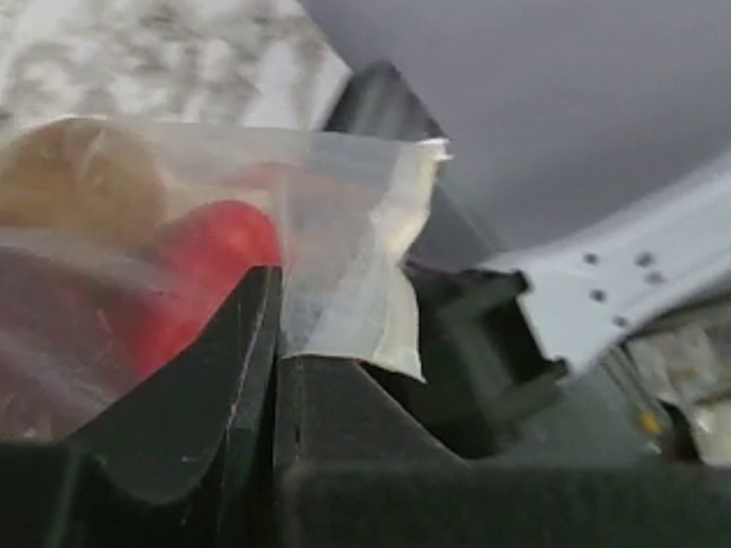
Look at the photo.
true distance the surface at (262, 1) to the surface at (153, 387): 570 mm
the surface at (153, 387) distance to camera: 95 mm
the surface at (685, 398) depth beyond the surface at (604, 144): 287 mm
viewer distance to the surface at (262, 1): 625 mm
depth at the surface at (436, 225): 723 mm
distance from camera to the surface at (676, 408): 1016 mm
distance between the surface at (685, 398) and the surface at (604, 144): 404 mm
